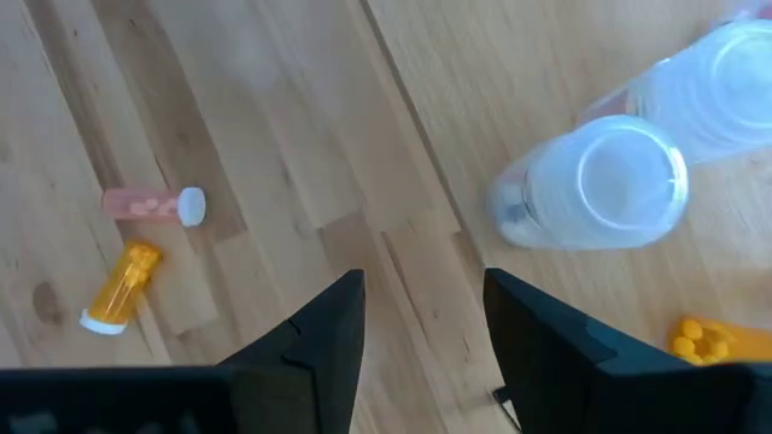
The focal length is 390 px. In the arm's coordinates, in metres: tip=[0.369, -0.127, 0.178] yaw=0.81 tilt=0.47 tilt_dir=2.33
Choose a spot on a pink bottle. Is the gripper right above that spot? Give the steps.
Pink bottle: pixel (152, 206)
Spot straight below the gripper: (403, 268)
Gap right in the picture ≈ -0.181 m
Gap up in the picture ≈ 0.045 m
Picture right, in the arm's axes = (cos(yaw), sin(yaw)) = (cos(0.81), sin(0.81)) = (0.689, 0.724)
Picture up, in the arm's axes = (-sin(yaw), cos(yaw)) = (-0.724, 0.689)
Move = gap right × picture right + gap up × picture up = -0.181 × (0.689, 0.724) + 0.045 × (-0.724, 0.689) = (-0.157, -0.100) m
Target = tip + move = (0.369, -0.127) + (-0.157, -0.100) = (0.212, -0.227) m
Length of the move = √((-0.157)² + (-0.100)²) = 0.186 m
Lined up (within 0.02 m)? 0.186 ≥ 0.02, so no
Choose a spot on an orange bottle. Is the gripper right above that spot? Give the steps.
Orange bottle: pixel (118, 289)
Spot straight below the gripper: (403, 268)
Gap right in the picture ≈ -0.196 m
Gap up in the picture ≈ -0.014 m
Picture right, in the arm's axes = (cos(yaw), sin(yaw)) = (cos(0.81), sin(0.81)) = (0.689, 0.724)
Picture up, in the arm's axes = (-sin(yaw), cos(yaw)) = (-0.724, 0.689)
Move = gap right × picture right + gap up × picture up = -0.196 × (0.689, 0.724) + (-0.014) × (-0.724, 0.689) = (-0.125, -0.152) m
Target = tip + move = (0.369, -0.127) + (-0.125, -0.152) = (0.244, -0.279) m
Length of the move = √((-0.125)² + (-0.152)²) = 0.197 m
Lined up (within 0.02 m)? 0.197 ≥ 0.02, so no
